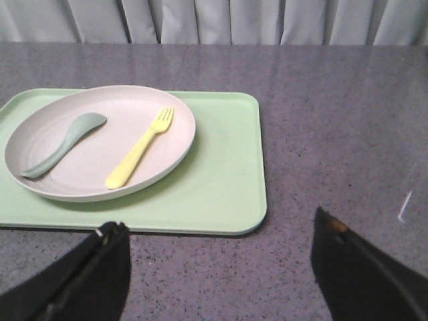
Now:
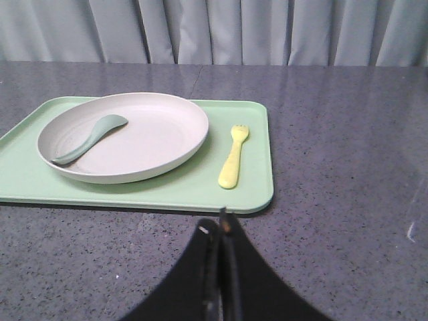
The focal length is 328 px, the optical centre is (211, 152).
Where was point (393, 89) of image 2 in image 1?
[392, 74]
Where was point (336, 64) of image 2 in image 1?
[331, 43]
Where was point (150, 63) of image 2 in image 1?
[130, 43]
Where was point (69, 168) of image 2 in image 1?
[41, 181]
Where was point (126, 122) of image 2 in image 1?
[105, 120]
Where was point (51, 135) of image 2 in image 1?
[20, 140]
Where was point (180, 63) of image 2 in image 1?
[163, 42]
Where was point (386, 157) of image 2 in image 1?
[385, 159]
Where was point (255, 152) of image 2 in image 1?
[246, 156]
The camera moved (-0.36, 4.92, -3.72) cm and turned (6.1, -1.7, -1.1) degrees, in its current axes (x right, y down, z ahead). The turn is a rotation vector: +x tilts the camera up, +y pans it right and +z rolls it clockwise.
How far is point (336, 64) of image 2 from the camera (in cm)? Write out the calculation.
Match in image 1: (331, 43)
Lens distortion: small
Corrected for the turn = (331, 43) rotated by (-6.1, 1.7, 1.1) degrees = (340, 82)
Shift in y = 82 − 64 = 18 px
Pixels from centre = 82 − 152 = -70 px
Depth = (focal length × move down − pixels from centre × move ahead) / shift = (328 × 4.92 − (-70) × (-3.72)) / 18 = (1613.76 − 260.4) / 18 = 1353.36 / 18 = 75.2 cm
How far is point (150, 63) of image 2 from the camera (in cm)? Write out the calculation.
Match in image 1: (130, 43)
Lens distortion: small
Corrected for the turn = (130, 43) rotated by (-6.1, 1.7, 1.1) degrees = (144, 80)
Shift in y = 80 − 63 = 17 px
Pixels from centre = 80 − 152 = -72 px
Depth = (focal length × move down − pixels from centre × move ahead) / shift = (328 × 4.92 − (-72) × (-3.72)) / 17 = (1613.76 − 267.84) / 17 = 1345.92 / 17 = 79.2 cm
